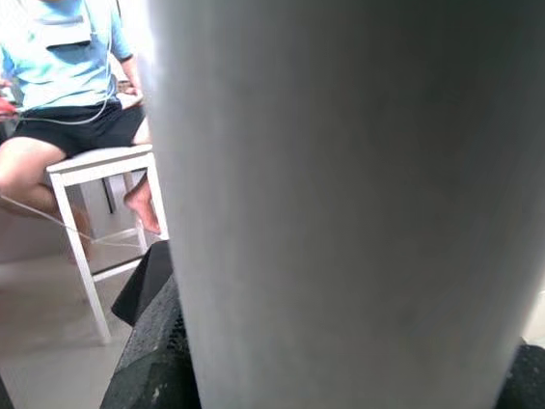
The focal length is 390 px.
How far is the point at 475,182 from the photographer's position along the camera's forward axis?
0.043 meters

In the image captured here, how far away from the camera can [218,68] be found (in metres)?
0.043

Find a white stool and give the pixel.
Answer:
(112, 169)

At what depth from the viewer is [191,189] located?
5.2 centimetres

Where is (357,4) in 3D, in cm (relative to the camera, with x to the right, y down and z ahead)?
(0.8, -2.0, 3.8)

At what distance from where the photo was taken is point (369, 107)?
0.132 ft

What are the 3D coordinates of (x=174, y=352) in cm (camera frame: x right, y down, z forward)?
(-1.6, 2.5, 6.6)

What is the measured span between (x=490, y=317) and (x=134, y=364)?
5.5 cm

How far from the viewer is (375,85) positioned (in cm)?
4.0

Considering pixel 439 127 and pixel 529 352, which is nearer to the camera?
pixel 439 127

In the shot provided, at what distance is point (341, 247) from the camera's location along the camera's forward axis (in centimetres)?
4.7

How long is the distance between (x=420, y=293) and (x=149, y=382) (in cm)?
4.4

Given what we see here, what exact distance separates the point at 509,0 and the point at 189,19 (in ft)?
0.107

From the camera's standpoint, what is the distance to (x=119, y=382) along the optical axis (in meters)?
0.063

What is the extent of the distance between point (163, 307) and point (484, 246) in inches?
2.19

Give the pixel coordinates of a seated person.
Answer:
[59,92]

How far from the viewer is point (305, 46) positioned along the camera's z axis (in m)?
0.040

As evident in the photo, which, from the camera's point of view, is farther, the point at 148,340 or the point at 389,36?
the point at 148,340
